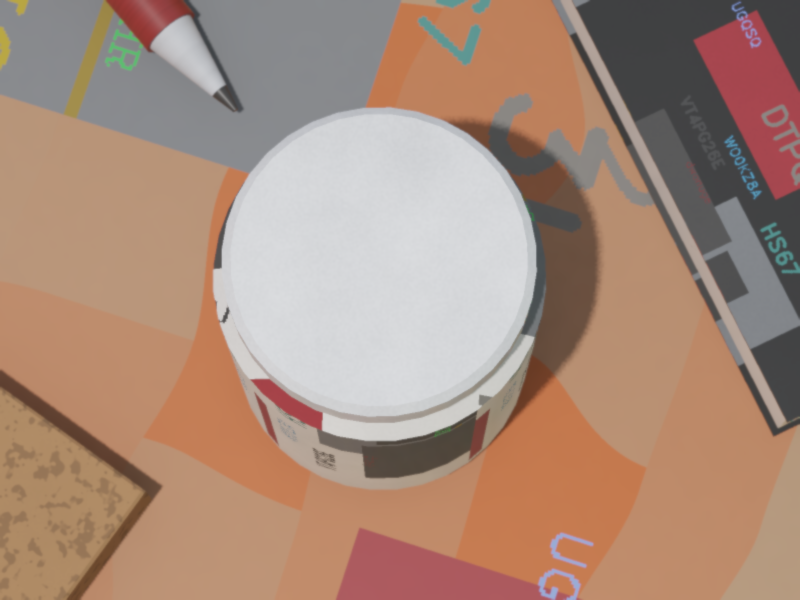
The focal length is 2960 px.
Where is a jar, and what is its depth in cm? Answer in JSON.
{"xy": [380, 296], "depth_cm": 64.9}
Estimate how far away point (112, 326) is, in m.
0.77
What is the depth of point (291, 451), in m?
0.74
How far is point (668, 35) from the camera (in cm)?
75.8
